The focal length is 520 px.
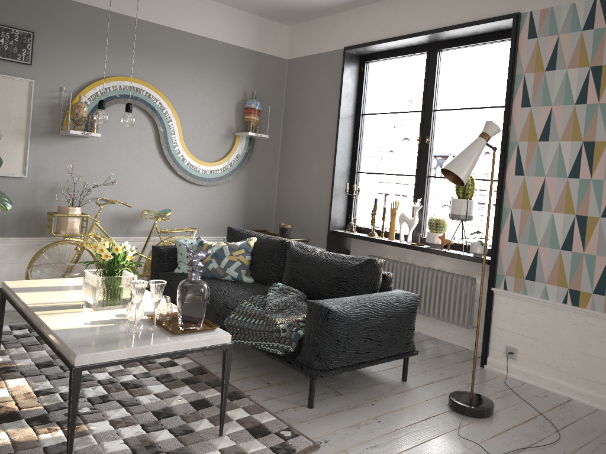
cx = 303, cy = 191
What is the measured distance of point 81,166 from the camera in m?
4.60

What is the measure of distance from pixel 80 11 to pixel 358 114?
8.94 ft

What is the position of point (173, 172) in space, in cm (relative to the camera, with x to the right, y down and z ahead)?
(-128, -18, 516)

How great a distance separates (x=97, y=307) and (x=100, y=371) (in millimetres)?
706

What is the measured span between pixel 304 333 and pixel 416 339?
5.84 feet

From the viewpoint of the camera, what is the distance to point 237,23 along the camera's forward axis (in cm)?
551

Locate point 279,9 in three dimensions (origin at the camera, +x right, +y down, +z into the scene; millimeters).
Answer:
(-247, -1872, 5394)

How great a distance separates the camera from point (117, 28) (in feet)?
15.5

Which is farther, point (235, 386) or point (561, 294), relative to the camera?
point (561, 294)

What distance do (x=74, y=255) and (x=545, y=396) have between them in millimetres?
3863

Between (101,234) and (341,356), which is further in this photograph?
(101,234)

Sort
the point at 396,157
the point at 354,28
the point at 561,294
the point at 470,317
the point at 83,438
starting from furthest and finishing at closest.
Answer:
1. the point at 396,157
2. the point at 354,28
3. the point at 470,317
4. the point at 561,294
5. the point at 83,438

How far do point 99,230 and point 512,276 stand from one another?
11.1 ft

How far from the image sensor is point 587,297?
3.38 metres

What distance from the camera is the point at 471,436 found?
9.03 ft

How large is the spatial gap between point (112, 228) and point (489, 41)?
3653mm

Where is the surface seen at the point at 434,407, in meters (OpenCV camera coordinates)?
(0.77, 1.27, 3.07)

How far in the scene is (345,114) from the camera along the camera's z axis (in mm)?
5246

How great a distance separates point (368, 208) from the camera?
46605 mm

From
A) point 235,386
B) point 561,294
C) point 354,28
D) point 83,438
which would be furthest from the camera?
point 354,28

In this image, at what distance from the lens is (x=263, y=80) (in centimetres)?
576

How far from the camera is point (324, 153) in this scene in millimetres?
5391

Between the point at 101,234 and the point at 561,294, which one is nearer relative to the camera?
the point at 561,294
